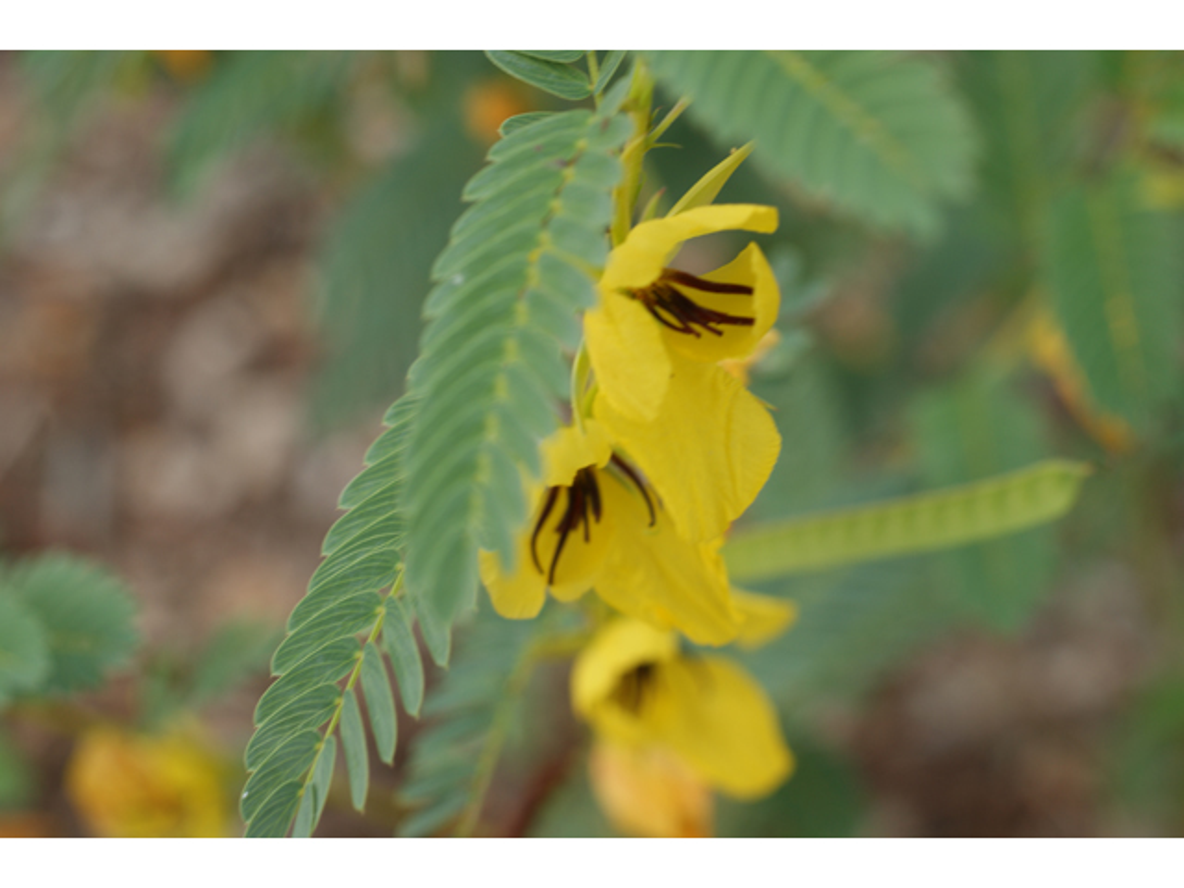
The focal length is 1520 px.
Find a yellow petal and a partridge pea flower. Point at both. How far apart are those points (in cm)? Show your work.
Yellow petal: at (700, 446), depth ≈ 16.6 cm
Partridge pea flower: at (685, 367), depth ≈ 17.0 cm
Gap across the image ≈ 0.9 cm
Depth gap = 17.0 − 16.6 = 0.4 cm
Distance = √(gap across the image² + depth gap²) = √(0.9² + 0.4²) = 1.0 cm
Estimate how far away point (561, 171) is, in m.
0.16
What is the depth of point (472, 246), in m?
0.16
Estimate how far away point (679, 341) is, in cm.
17.0
